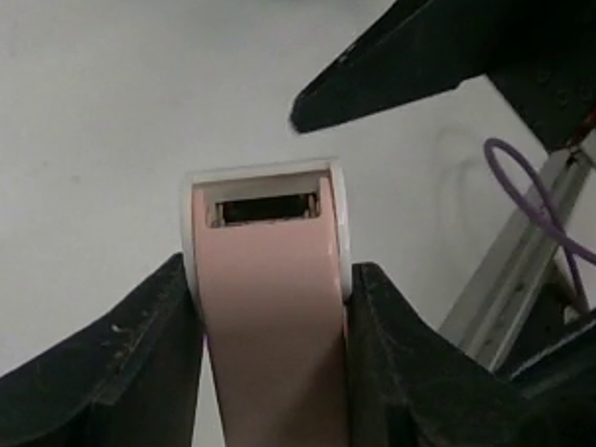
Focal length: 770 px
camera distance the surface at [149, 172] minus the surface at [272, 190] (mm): 276
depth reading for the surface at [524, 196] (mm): 639
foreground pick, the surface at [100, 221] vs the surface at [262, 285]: surface at [262, 285]
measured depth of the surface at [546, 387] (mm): 172
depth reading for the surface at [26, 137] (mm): 363
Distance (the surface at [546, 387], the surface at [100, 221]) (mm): 259
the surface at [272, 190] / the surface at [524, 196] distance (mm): 547
